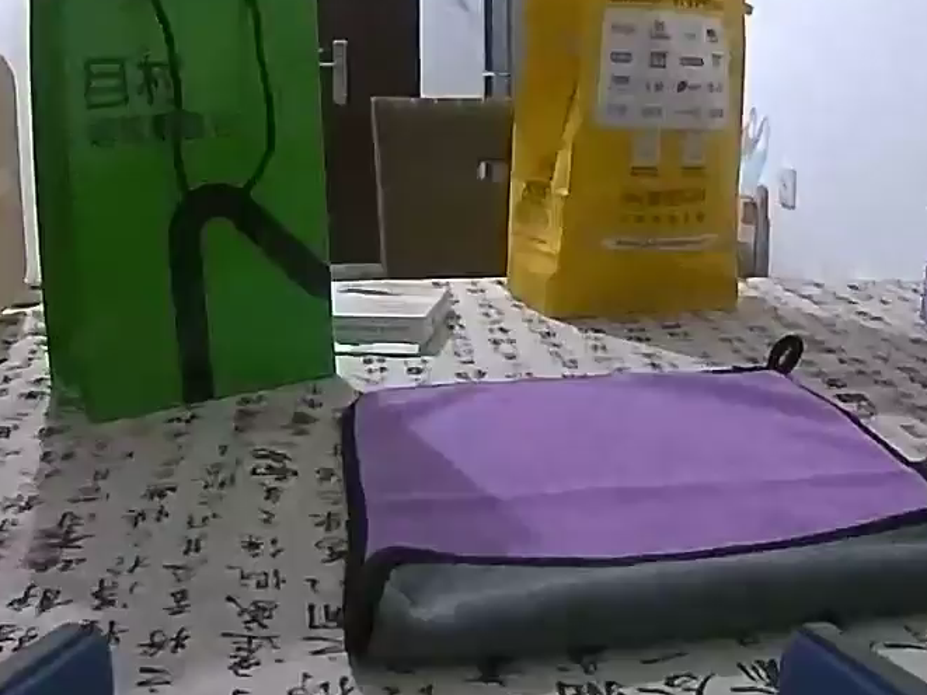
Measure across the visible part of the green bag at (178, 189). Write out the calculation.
Actual size ≈ 18.5 cm
Edges: (35, 195), (327, 183)
Size in the image = √((327 - 35)² + (195 - 183)²) = 292 px
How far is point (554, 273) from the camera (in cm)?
84.9
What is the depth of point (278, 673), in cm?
34.3
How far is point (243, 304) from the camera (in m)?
0.644
